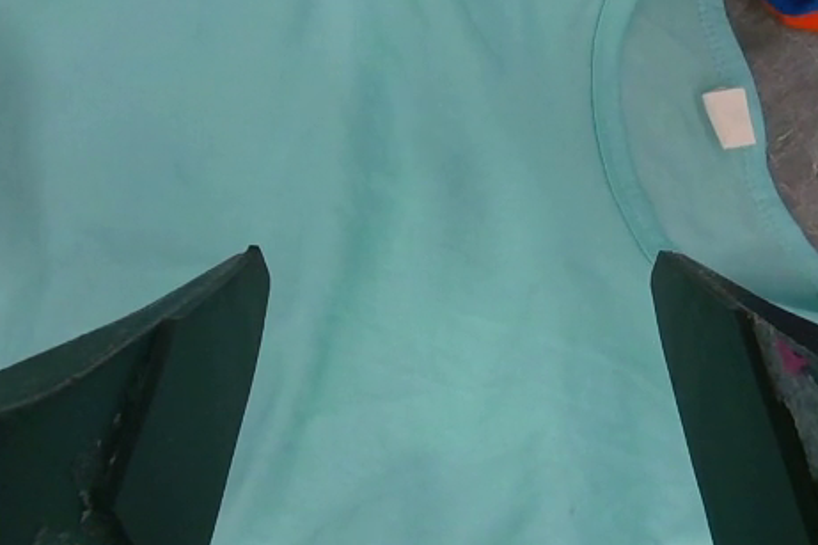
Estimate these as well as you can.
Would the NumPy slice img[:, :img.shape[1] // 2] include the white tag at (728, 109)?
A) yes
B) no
B
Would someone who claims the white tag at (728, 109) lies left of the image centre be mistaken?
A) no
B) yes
B
